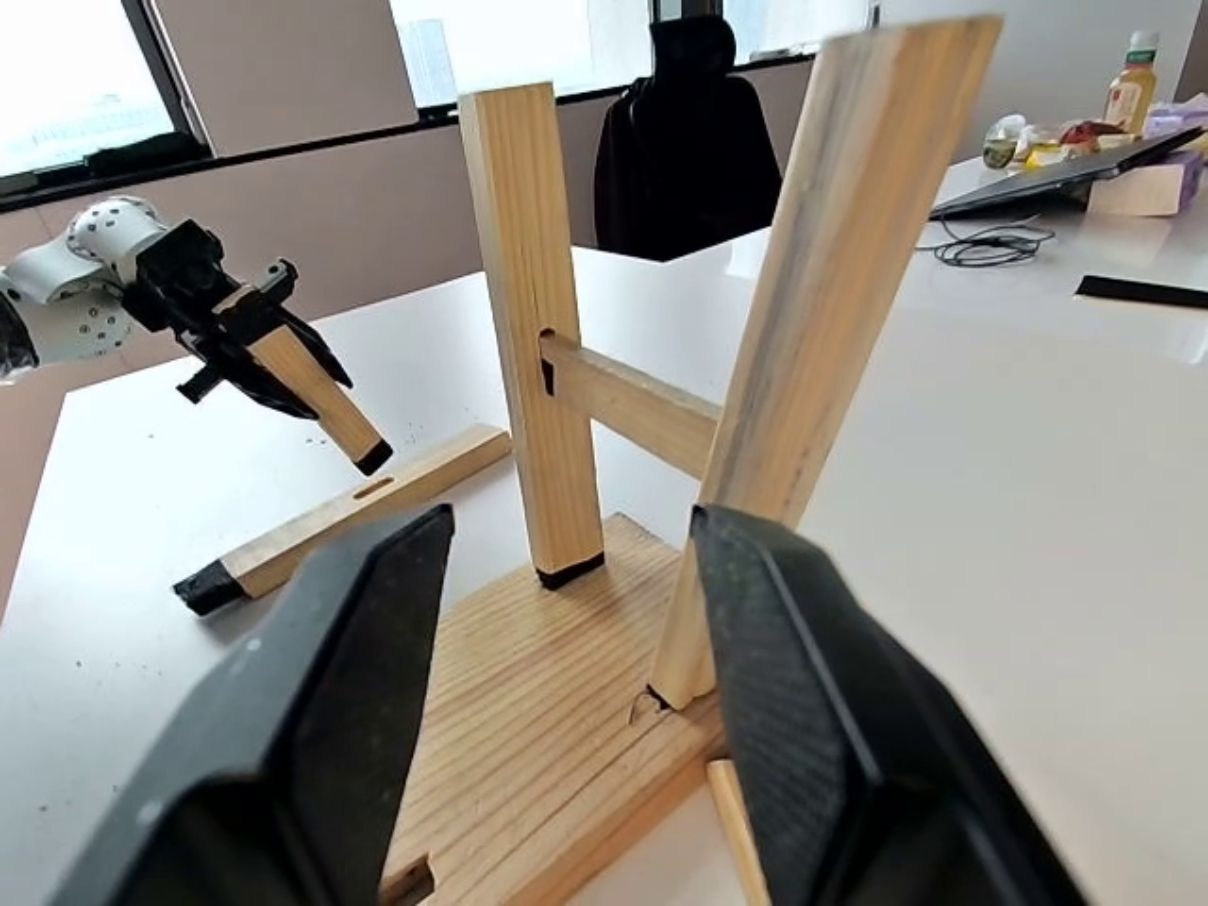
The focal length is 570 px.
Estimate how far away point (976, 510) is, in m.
0.318
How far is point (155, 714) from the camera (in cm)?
28.3
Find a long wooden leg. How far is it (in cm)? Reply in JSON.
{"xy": [510, 127], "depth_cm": 20.1}
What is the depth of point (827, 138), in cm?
10.9
